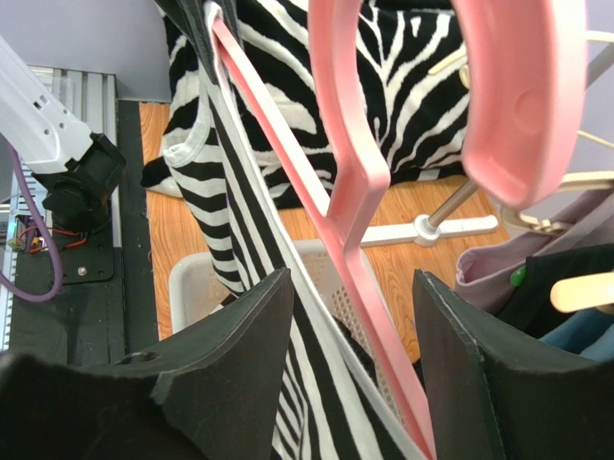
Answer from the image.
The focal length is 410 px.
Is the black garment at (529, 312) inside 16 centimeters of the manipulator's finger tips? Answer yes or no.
No
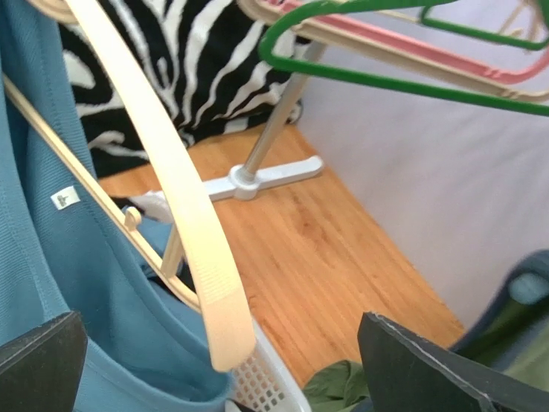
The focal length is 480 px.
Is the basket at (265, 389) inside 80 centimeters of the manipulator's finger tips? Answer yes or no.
Yes
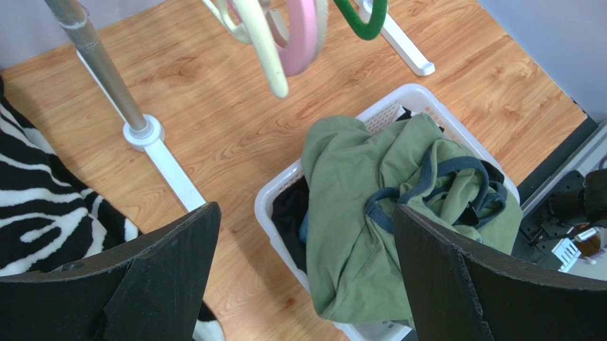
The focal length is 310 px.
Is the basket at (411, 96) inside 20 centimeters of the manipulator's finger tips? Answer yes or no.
No
